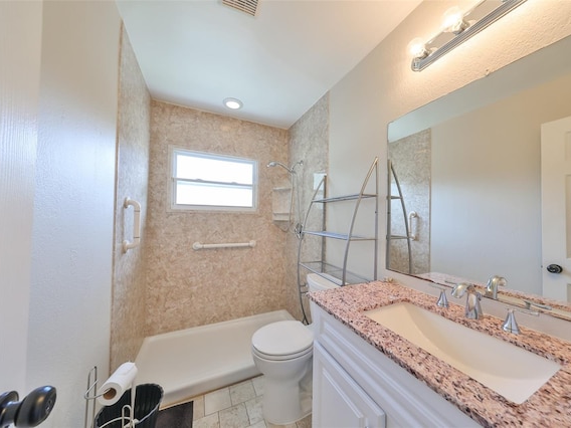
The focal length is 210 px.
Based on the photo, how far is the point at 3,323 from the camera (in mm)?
324

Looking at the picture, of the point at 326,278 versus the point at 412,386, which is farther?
the point at 326,278

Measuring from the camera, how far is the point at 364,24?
1.17m

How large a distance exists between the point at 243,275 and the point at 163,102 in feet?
6.19

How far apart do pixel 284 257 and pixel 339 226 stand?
3.34ft

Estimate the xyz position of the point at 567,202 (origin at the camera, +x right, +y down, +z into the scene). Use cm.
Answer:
(88, -4, 65)

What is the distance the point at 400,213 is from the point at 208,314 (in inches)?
80.0

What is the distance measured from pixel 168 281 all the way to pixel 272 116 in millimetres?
1954

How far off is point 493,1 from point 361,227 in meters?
1.13

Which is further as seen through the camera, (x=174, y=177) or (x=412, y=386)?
(x=174, y=177)

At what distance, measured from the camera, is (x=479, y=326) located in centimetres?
71

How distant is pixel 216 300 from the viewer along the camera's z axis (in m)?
2.19

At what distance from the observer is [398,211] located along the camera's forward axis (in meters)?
1.18

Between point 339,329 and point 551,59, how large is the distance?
117cm

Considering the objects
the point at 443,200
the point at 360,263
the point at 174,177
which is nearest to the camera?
the point at 443,200

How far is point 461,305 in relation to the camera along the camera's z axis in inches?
34.1

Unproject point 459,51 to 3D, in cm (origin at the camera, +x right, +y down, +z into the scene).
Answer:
(77, -71, 92)

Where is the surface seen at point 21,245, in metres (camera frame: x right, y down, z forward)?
(-0.46, 0.06, 0.37)

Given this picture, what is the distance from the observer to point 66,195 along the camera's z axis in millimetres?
748

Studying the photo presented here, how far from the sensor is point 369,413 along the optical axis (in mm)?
641

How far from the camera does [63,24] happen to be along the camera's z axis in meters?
0.71

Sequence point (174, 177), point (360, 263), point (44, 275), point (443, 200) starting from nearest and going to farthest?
point (44, 275)
point (443, 200)
point (360, 263)
point (174, 177)

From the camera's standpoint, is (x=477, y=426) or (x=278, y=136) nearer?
(x=477, y=426)
